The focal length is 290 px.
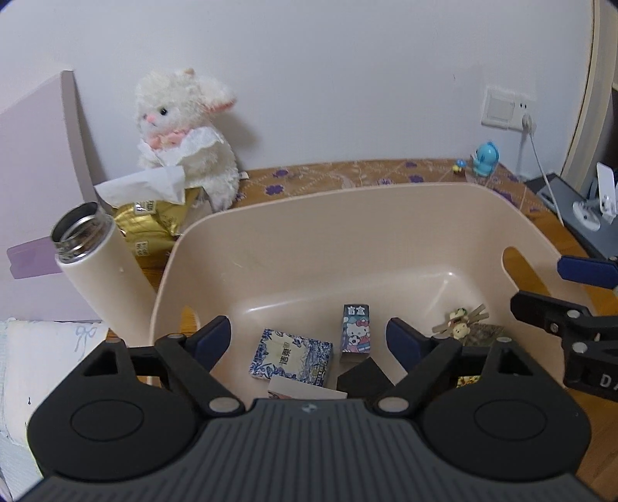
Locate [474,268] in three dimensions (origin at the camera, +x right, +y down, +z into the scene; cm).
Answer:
(18.1, 1.8, 28.2)

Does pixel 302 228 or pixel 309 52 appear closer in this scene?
pixel 302 228

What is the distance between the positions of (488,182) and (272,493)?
59.4 cm

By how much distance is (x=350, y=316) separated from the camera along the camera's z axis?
254mm

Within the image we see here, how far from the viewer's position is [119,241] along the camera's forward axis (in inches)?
7.80

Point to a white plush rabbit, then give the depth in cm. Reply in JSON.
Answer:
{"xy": [185, 135], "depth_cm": 34.1}

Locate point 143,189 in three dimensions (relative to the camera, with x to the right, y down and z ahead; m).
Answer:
(-0.204, -0.076, 0.305)

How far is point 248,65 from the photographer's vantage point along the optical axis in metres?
0.382

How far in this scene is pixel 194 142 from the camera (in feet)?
1.113

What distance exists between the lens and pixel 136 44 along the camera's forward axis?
31.0cm

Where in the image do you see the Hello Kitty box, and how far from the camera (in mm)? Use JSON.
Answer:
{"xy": [356, 328], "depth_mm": 245}

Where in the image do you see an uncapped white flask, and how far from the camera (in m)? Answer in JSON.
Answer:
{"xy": [102, 267], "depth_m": 0.182}

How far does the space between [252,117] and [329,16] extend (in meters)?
0.218

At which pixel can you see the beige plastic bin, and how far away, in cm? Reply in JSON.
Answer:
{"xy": [348, 216], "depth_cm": 24.8}

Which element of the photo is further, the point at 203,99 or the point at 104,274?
the point at 203,99

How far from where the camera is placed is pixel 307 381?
0.698ft

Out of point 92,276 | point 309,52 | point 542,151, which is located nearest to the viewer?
point 92,276

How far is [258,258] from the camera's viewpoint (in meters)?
0.256

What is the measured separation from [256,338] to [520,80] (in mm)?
698

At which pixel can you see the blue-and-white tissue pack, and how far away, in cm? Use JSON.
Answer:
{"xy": [292, 357], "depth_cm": 22.9}

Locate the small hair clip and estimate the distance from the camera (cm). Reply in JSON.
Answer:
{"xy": [464, 319], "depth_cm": 25.1}

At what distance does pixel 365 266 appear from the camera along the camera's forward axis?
0.289 meters

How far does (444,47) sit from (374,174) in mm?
285
